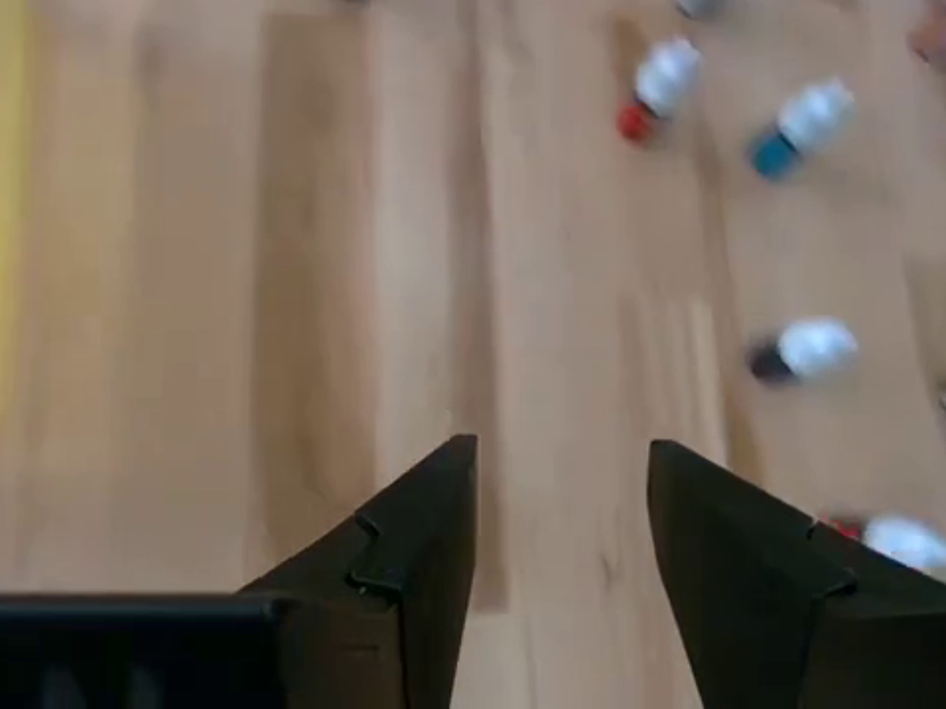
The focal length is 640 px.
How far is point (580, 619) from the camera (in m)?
0.223
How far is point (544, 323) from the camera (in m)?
0.242
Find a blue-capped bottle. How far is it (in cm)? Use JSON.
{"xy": [816, 111], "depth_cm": 23.5}
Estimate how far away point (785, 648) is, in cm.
6.6
